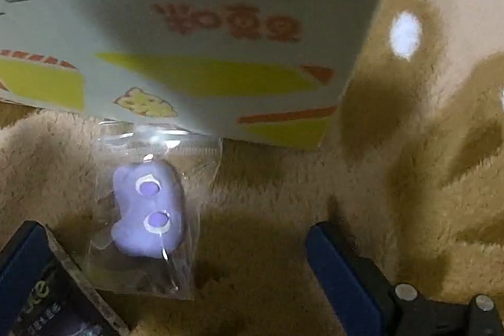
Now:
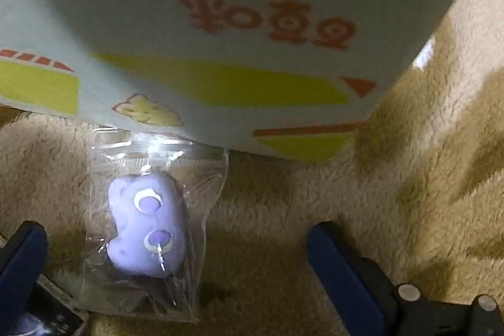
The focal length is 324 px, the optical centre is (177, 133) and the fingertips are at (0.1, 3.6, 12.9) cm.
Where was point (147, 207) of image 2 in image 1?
[147, 191]
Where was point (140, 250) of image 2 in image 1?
[140, 232]
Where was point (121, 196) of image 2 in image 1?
[124, 182]
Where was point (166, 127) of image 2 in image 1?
[163, 118]
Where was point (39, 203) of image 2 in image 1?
[49, 192]
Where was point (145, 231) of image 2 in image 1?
[145, 214]
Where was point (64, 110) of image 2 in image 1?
[71, 106]
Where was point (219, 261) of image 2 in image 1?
[213, 241]
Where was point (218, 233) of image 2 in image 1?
[212, 215]
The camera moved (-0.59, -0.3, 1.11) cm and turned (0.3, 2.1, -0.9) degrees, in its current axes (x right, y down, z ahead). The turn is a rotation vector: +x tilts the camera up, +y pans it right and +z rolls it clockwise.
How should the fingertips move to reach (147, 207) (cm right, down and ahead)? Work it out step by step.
Match in image 1: (147, 191)
Lens distortion: small
Without the rotation = (147, 191) rotated by (-0.3, -2.1, 0.9) degrees = (134, 192)
Parallax in y = 192 − 207 = -15 px
Pixels from centre = 192 − 133 = 59 px
Depth = (focal length × move down − pixels from centre × move ahead) ÷ parallax = (324 × (-0.3) − 59 × 1.11) ÷ (-15) = (-97.2 − 65.49) ÷ (-15) = -162.69 ÷ (-15) = 10.8 cm
Right of the camera = (x − centre x) × depth ÷ focal length = (147 − 177) × 10.8 ÷ 324 = -1.0 cm
Down from the camera = (y − centre y) × depth ÷ focal length = (207 − 133) × 10.8 ÷ 324 = 2.5 cm
Offset = (right, down, depth) − fingertips = (-1.0, 2.5, 10.8) − (0.1, 3.6, 12.9) = (-1.1, -1.1, -2.1) cm
Would closing now pinch that exact spot? maybe
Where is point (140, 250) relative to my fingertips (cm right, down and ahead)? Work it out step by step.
Match in image 1: (140, 232)
Lens distortion: too large to triangulate
Depth ≈ 11.0 cm
Right of the camera ≈ -1.3 cm
Down from the camera ≈ 4.2 cm
Offset = (right, down, depth) − fingertips = (-1.3, 4.2, 11.0) − (0.1, 3.6, 12.9) = (-1.4, 0.6, -1.9) cm
Would closing now pinch that exact spot? yes
